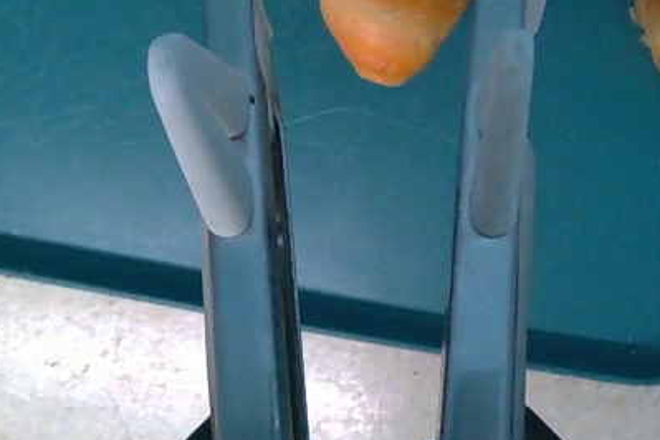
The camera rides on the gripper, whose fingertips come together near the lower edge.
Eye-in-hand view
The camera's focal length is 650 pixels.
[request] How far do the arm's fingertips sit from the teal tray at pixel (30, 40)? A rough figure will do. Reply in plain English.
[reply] Roughly 17 cm.
